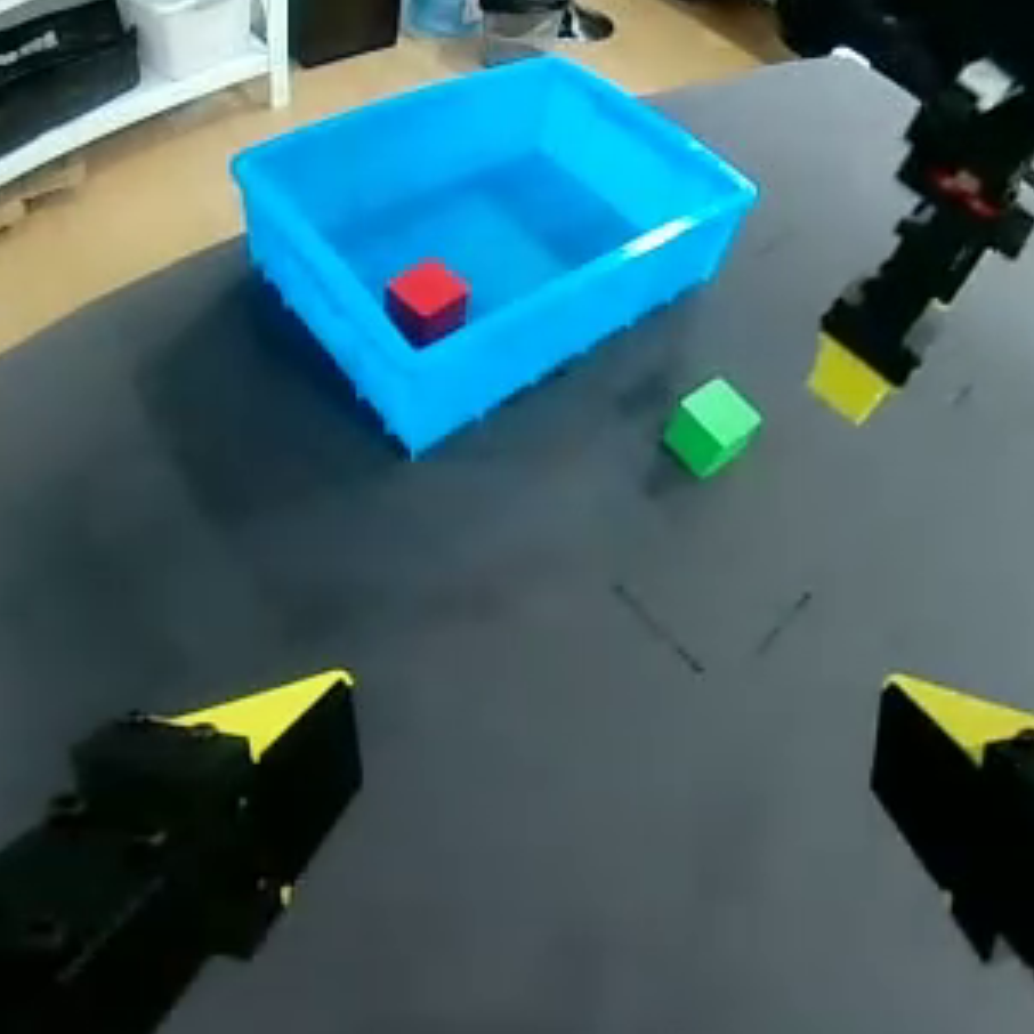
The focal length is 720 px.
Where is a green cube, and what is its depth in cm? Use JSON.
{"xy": [713, 422], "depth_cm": 32.4}
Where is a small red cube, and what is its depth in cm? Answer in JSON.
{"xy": [426, 296], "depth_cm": 32.1}
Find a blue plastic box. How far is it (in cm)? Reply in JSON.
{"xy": [576, 210], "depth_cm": 43.2}
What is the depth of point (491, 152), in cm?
43.0
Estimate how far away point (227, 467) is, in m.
0.285
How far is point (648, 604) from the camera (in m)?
0.295
